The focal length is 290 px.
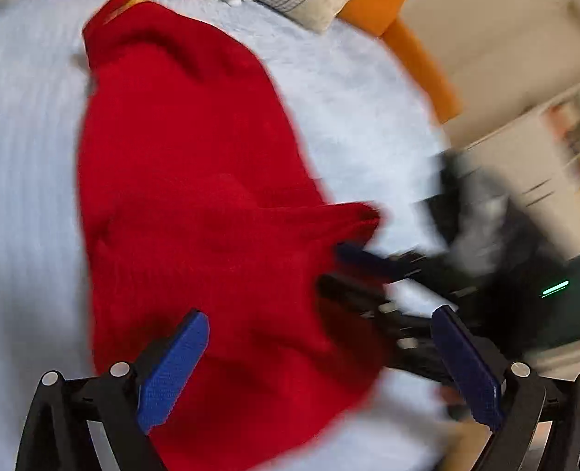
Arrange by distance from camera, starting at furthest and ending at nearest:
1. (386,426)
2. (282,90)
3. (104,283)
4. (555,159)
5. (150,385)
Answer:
1. (555,159)
2. (282,90)
3. (386,426)
4. (104,283)
5. (150,385)

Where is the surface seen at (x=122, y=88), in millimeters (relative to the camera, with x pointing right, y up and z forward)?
(-170, 143, 216)

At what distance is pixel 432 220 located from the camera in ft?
1.739

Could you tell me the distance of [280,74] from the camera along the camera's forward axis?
1.439 ft

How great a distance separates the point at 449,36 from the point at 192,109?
241.1cm

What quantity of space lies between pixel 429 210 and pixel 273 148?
392mm

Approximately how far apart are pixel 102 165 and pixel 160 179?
56 mm

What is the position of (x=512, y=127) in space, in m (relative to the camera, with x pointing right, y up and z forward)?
(1.528, 0.761, 1.408)

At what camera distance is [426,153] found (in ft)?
2.155

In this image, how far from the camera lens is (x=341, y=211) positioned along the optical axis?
251 millimetres

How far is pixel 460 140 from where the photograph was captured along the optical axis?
2.160m

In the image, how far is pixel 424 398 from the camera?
0.349 m

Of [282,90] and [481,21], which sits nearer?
[282,90]

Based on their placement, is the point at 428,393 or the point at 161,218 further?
the point at 428,393

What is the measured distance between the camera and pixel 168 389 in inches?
3.17

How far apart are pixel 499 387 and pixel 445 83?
1156 millimetres

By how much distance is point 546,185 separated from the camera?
4.278 ft

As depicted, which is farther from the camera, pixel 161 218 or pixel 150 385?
pixel 161 218

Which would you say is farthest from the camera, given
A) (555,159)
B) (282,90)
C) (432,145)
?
(555,159)

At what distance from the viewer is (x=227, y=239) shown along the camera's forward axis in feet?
0.718

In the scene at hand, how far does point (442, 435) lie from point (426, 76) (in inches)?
45.89

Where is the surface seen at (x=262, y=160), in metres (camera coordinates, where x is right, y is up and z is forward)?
(-0.030, 0.078, 0.289)

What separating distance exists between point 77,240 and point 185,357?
0.563 ft
